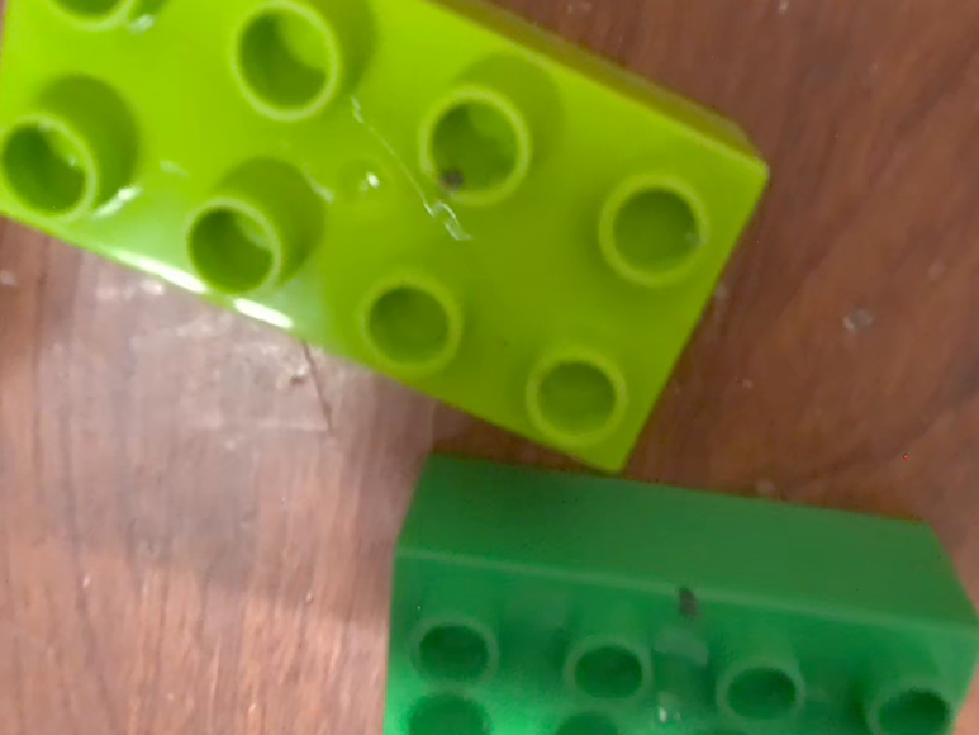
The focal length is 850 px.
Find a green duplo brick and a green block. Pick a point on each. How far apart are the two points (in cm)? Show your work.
Green duplo brick: at (671, 654), depth ≈ 9.2 cm
Green block: at (275, 121), depth ≈ 7.5 cm
Gap in the image plane ≈ 6.1 cm
Depth gap = 9.2 - 7.5 = 1.7 cm
Straight-line distance = √(gap in the image plane² + depth gap²) = √(6.1² + 1.7²) = 6.3 cm
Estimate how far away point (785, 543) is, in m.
0.098
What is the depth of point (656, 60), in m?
0.089
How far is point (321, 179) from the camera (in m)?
0.077
